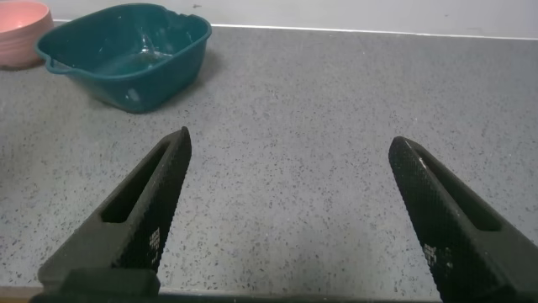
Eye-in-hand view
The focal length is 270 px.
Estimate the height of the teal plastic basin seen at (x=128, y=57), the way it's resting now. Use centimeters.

about 7.8 cm

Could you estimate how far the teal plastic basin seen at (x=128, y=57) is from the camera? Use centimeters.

about 48.7 cm

